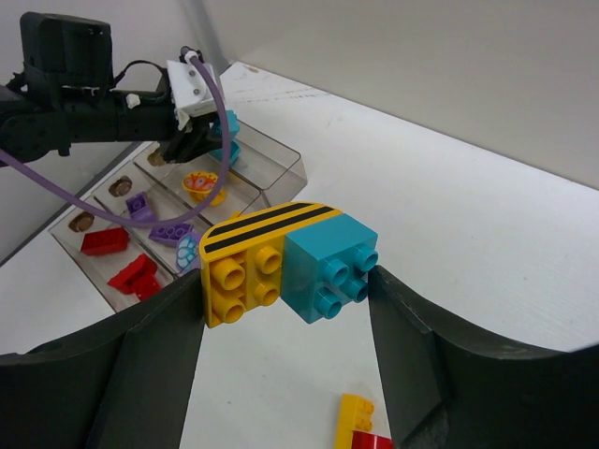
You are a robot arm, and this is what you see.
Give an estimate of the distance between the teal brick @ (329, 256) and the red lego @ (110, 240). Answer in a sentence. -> I get 51.9 cm.
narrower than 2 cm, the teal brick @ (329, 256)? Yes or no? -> No
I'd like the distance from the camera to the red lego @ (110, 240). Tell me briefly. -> 55.3 cm or so.
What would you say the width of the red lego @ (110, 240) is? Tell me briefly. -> Probably around 3.6 cm.
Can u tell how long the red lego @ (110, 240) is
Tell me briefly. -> About 6.8 cm, I think.
